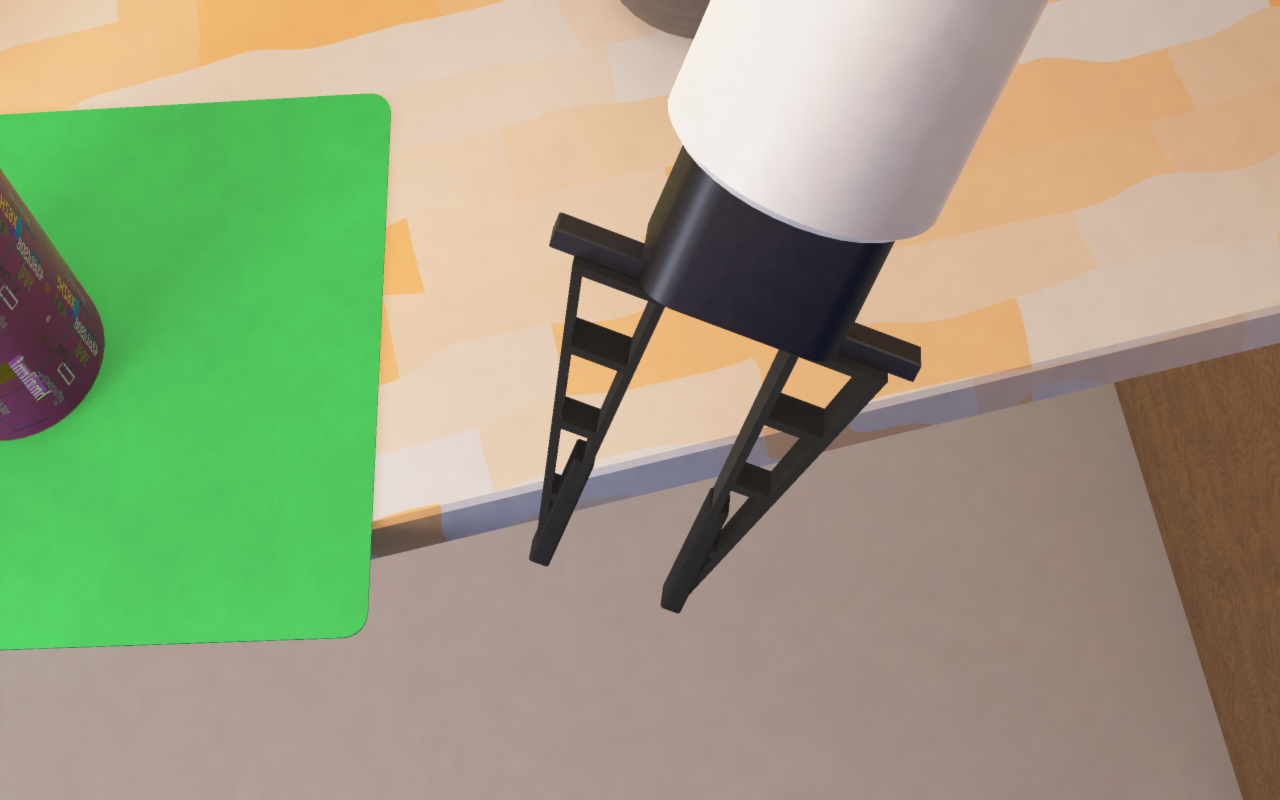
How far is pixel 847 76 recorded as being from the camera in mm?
635

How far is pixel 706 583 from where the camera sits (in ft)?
6.068

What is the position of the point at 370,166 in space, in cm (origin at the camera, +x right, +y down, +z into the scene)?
(-9.6, -8.3, 97.1)

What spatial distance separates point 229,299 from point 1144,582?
99.3 centimetres

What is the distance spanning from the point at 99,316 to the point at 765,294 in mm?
347

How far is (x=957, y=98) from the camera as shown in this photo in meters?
0.644

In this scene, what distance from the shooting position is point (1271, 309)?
91.0 cm

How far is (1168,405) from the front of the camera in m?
1.672

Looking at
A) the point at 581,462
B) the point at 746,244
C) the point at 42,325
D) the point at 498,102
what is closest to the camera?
the point at 746,244

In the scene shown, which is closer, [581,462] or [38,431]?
[581,462]

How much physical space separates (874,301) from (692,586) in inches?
7.93

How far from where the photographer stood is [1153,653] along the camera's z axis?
70.60 inches

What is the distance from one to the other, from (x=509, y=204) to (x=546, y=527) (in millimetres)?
234

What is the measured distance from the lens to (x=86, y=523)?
92.8 centimetres

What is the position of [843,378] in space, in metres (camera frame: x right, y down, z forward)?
(0.068, -0.007, 0.917)

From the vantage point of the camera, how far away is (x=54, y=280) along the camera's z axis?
2.950ft

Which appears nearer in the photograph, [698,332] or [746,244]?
[746,244]

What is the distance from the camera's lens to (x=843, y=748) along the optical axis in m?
1.792

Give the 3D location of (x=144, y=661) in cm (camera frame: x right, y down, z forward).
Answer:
(-33.9, 17.9, 187.5)

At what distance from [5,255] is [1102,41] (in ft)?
1.254

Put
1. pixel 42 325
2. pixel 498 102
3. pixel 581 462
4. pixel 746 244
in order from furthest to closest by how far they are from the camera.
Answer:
pixel 498 102 → pixel 42 325 → pixel 581 462 → pixel 746 244

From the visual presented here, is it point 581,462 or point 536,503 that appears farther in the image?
point 536,503

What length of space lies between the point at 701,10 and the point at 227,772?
1008 mm
